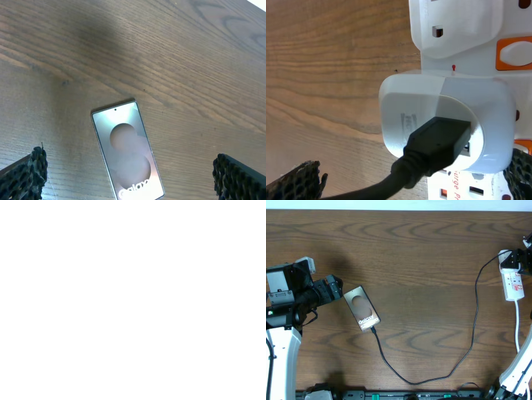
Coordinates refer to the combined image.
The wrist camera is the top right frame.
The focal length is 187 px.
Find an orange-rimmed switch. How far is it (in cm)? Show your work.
Position in the image: (520, 53)
Opposite edges: (520, 37), (521, 69)
Size in pixels = √((521 − 520)² + (69 − 37)²) = 32 px
Physical size ≈ 1.6 cm
Depth = focal length × physical size / size in pixels = 187 × 1.6 / 32 = 9.3 cm
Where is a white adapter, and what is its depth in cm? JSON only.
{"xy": [455, 93], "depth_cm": 7.9}
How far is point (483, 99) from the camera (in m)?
0.08
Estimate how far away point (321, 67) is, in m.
0.20
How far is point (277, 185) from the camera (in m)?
0.07
